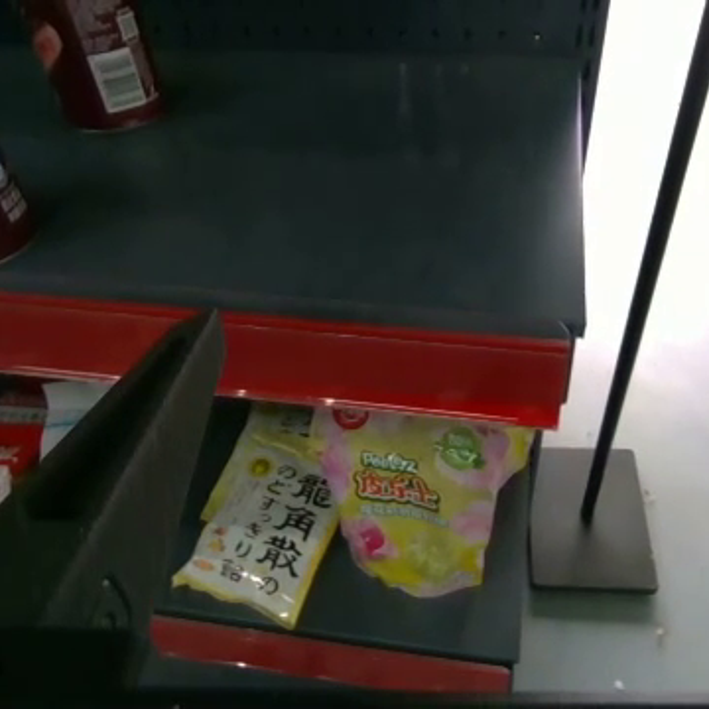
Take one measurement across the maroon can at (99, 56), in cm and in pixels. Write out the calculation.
True size ≈ 6.0 cm
Opposite edges: (47, 73), (145, 42)
Size in the image = √((145 − 47)² + (73 − 42)²) = 103 px
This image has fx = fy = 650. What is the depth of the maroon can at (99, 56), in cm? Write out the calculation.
Distance from the camera = focal length × true size ÷ size in the image = 650 × 6.0 ÷ 103 = 37.9 cm
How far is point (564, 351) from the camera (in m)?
0.26
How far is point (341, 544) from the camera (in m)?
0.65
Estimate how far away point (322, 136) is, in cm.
39.5
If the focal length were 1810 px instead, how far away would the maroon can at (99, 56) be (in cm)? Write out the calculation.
Distance from the camera = focal length × true size ÷ size in the image = 1810 × 6.0 ÷ 103 = 105.4 cm
